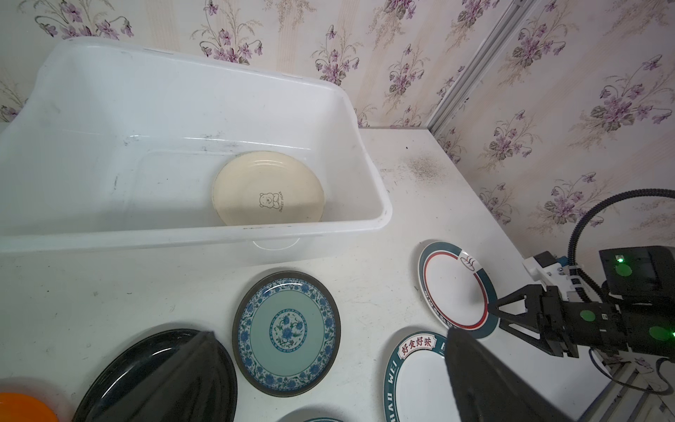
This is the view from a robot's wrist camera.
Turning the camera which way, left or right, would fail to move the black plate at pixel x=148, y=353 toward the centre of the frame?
right
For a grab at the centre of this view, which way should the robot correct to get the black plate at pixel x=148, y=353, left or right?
left
